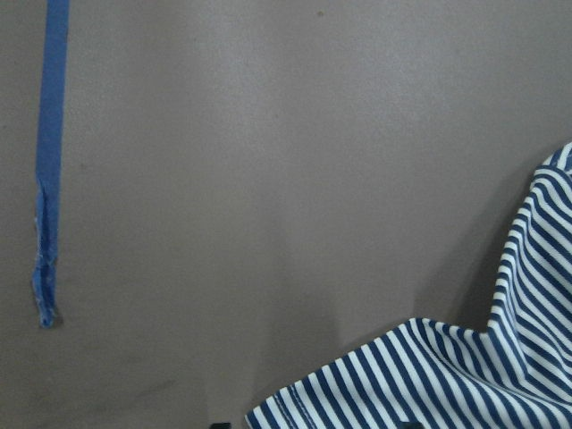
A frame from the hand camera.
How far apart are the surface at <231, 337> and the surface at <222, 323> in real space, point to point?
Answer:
approx 0.006 meters
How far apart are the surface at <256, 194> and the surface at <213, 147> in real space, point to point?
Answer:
approx 0.029 meters
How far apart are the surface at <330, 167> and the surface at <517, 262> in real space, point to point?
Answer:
approx 0.091 meters
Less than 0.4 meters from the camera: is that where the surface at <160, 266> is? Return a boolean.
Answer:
True
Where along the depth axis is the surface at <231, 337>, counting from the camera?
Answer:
Estimated at 0.171 meters.
